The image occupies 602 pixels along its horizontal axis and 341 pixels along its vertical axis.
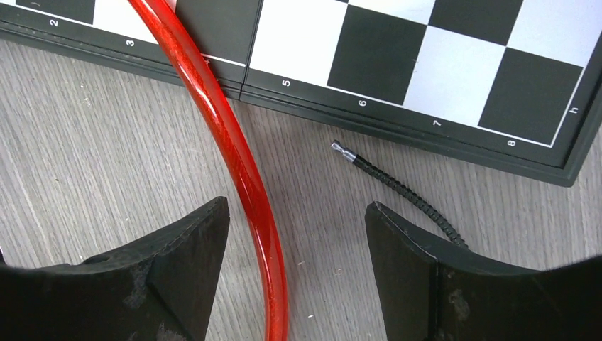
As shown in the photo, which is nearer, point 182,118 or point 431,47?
point 431,47

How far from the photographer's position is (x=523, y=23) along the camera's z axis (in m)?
0.131

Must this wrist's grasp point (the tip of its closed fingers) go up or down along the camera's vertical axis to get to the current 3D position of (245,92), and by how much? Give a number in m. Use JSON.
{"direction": "up", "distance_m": 0.053}

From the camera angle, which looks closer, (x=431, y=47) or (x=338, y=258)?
(x=431, y=47)

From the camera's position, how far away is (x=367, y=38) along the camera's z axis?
0.134 metres

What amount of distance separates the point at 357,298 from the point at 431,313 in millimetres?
109

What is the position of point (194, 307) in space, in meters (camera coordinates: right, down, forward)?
(-0.037, 0.046, 0.103)

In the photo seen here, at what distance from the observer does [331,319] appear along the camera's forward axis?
18.1cm

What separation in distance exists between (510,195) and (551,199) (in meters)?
0.022

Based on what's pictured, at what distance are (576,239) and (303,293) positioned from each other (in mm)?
154

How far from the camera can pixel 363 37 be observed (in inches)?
5.27

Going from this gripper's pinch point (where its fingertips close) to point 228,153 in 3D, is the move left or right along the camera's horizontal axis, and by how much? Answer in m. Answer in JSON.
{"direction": "left", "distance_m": 0.030}

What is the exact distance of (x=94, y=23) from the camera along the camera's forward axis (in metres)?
0.136

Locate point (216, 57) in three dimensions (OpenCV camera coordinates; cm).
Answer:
(-3.9, -5.1, 13.8)

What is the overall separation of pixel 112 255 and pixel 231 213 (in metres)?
0.089

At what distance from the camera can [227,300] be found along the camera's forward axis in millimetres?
181

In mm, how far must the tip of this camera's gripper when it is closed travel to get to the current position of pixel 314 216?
23

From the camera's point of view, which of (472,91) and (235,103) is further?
(235,103)

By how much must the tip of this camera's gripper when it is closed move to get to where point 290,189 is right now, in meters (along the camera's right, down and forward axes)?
(-0.003, -0.007, 0.017)

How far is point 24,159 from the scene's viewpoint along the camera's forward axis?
0.170 meters

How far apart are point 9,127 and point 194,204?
109 mm

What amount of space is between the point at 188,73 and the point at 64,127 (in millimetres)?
90

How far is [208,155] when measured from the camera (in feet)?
0.543

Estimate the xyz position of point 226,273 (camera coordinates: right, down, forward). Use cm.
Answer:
(-4.4, 5.9, 17.8)

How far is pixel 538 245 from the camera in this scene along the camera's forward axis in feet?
0.552
